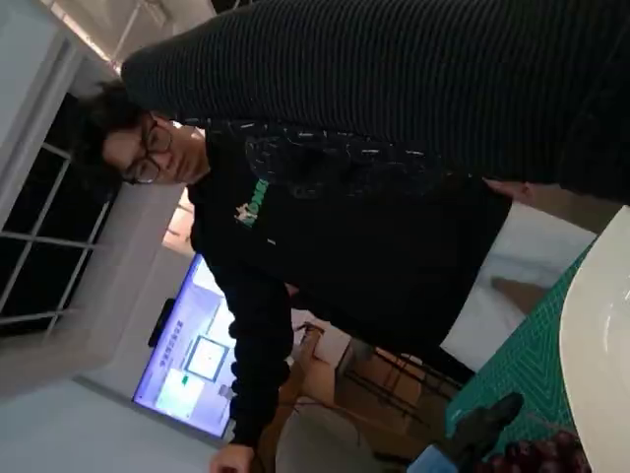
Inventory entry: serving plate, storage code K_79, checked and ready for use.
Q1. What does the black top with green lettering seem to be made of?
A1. It seems to be made of soft fabric.

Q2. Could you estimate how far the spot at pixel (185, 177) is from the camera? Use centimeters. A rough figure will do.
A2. 71

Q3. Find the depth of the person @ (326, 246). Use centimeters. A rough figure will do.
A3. 69

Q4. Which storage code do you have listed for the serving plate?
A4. The serving plate's storage code is K_79.

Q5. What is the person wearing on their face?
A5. A pair of glasses.

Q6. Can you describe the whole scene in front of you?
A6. I see an indoor room, tilted in my view, with someone in dark clothing and a lit screen behind them. There is a window with dark panes on one side. Near me is a green patterned surface with a pale rounded item and a bunch of small dark red round things that look like grapes.

